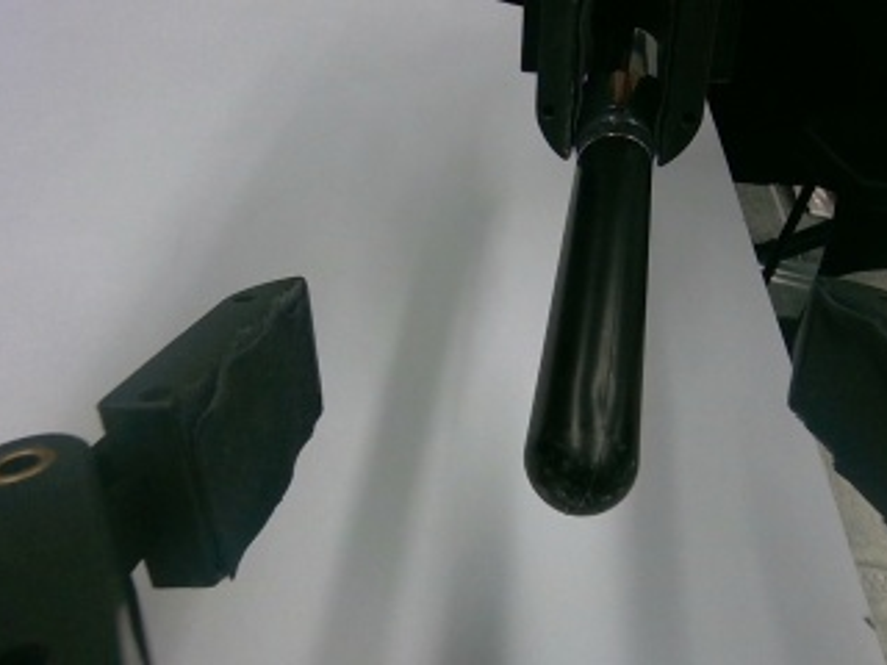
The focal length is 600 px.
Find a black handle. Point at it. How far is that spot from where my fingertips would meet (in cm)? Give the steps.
Where the fingertips would meet: at (566, 343), depth ~ 11.2 cm
Black handle: at (583, 425), depth ~ 7.8 cm
Forward = object depth - fingertip depth = 7.8 - 11.2 = -3.4 cm
Right of the fingertips ~ -0.1 cm
Down from the fingertips ~ 1.0 cm
Straight-line distance = sqrt(forward**2 + right**2 + down**2) = sqrt((-3.4)**2 + (-0.1)**2 + 1.0**2) = 3.5 cm
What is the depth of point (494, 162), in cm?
31.1
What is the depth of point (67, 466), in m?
0.07
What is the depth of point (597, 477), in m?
0.08
